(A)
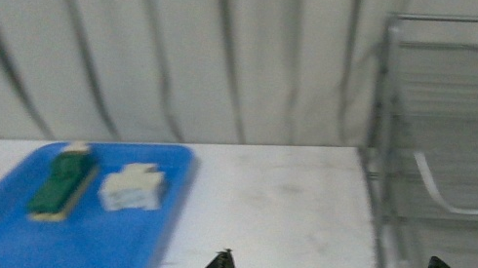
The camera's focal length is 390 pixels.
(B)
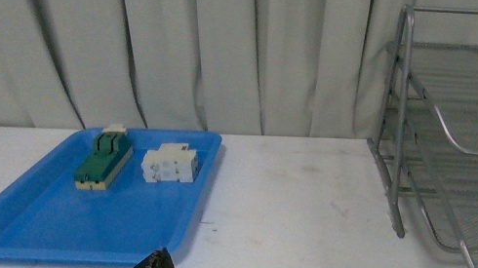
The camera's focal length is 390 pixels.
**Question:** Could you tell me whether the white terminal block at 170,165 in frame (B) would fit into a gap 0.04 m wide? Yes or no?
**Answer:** no

